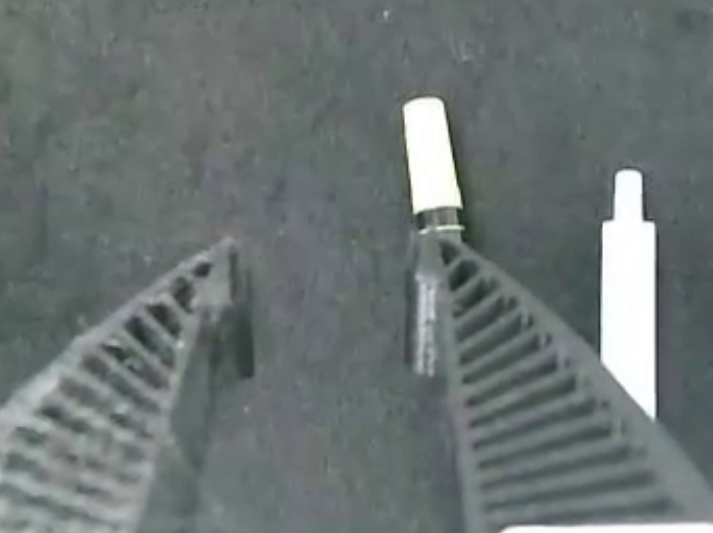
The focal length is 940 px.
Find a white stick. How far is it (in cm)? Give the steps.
Pixel: (630, 288)
Opposite edges: (601, 293), (653, 293)
Size in pixels = 653 − 601 = 52 px
True size ≈ 1.0 cm
Depth = focal length × true size / size in pixels = 940 × 1.0 / 52 = 18.1 cm
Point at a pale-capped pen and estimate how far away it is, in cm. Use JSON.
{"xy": [426, 163], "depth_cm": 20.6}
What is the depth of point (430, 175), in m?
0.205
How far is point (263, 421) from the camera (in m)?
0.195
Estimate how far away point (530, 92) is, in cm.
21.6
